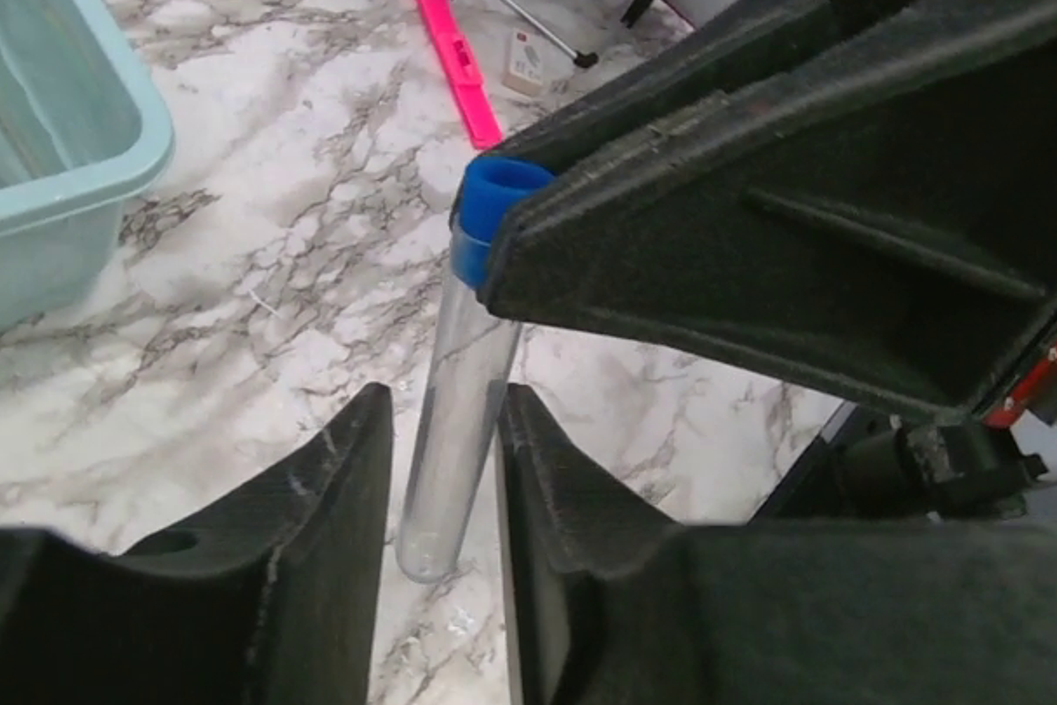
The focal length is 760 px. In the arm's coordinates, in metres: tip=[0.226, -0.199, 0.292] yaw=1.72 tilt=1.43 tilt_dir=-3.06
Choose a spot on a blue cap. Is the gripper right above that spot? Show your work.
Blue cap: pixel (500, 181)
Spot straight below the gripper: (447, 400)
Offset right in the image ≈ -0.013 m (measured parallel to the ground, though from here the point appears right of the landing spot)
Offset up in the image ≈ 0.009 m
Image right, in the arm's axes = (cos(yaw), sin(yaw)) = (cos(1.72), sin(1.72)) = (-0.149, 0.989)
Image up, in the arm's axes = (-sin(yaw), cos(yaw)) = (-0.989, -0.149)
Move = offset right × image right + offset up × image up = -0.013 × (-0.149, 0.989) + 0.009 × (-0.989, -0.149) = (-0.007, -0.014) m
New position = tip + move = (0.226, -0.199) + (-0.007, -0.014) = (0.219, -0.213) m
Distance to move = √((-0.007)² + (-0.014)²) = 0.016 m
Lined up (within 0.02 m)? 0.016 < 0.02, so yes
